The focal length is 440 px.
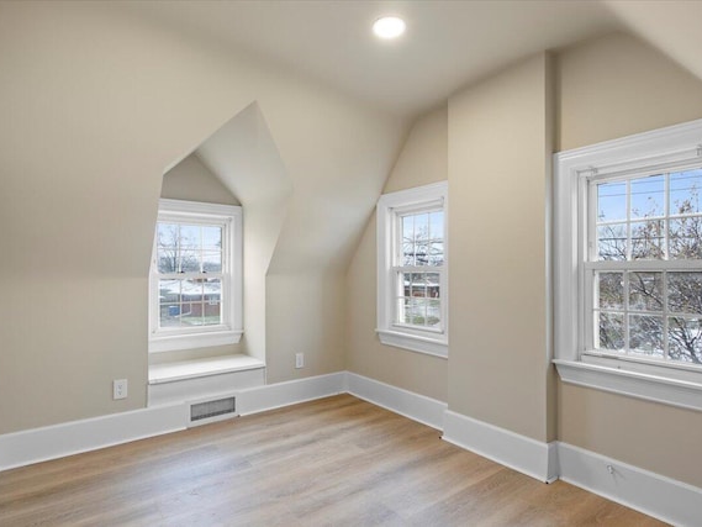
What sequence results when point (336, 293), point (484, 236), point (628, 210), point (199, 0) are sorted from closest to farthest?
point (199, 0), point (628, 210), point (484, 236), point (336, 293)

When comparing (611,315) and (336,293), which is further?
(336,293)

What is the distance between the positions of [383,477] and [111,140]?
2.53m

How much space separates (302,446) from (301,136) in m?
2.14

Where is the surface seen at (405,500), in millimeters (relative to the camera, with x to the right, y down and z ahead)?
(288, 1263, 2353)

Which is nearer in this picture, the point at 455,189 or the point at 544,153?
the point at 544,153

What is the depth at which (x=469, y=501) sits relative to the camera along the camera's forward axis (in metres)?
2.35

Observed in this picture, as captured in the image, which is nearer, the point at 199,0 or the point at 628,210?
the point at 199,0

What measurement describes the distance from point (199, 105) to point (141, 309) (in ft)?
4.98

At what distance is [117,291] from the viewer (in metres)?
3.05

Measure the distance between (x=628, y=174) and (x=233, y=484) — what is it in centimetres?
277

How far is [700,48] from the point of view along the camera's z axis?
1.61 m

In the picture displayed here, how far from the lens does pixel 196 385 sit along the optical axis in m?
3.37

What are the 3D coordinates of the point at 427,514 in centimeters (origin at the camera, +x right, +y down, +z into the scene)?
(39, 127, 223)

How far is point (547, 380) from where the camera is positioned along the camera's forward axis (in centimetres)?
259

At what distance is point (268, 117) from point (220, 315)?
1966 millimetres

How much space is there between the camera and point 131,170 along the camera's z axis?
2.68 metres

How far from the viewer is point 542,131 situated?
8.50 feet

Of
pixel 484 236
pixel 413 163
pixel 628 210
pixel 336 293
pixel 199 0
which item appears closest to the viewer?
pixel 199 0

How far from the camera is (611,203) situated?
8.25 feet

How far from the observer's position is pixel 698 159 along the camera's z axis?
2.16 metres

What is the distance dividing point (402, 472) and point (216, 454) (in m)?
1.20

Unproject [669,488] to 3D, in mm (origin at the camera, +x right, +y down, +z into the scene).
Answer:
(1556, 1099, 2193)
